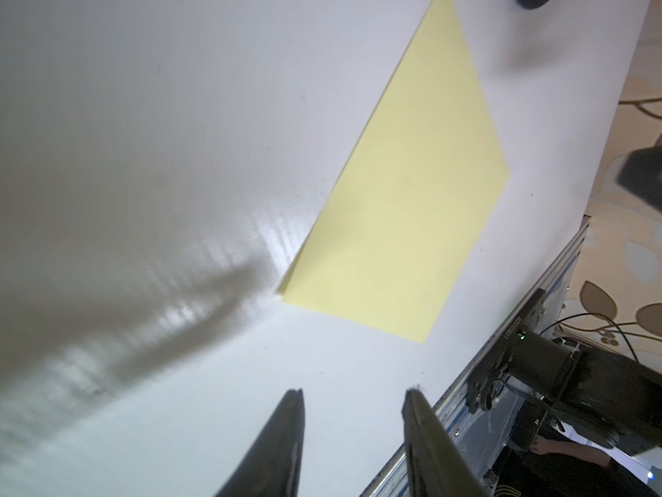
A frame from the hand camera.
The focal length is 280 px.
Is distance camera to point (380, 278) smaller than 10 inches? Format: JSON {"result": true}
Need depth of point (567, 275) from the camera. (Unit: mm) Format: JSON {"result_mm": 488}
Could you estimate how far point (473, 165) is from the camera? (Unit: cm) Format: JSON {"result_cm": 17.0}
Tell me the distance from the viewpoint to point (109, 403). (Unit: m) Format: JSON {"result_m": 0.094}
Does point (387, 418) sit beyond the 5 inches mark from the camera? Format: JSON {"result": true}
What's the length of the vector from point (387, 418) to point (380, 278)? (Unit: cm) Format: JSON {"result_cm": 13.1}
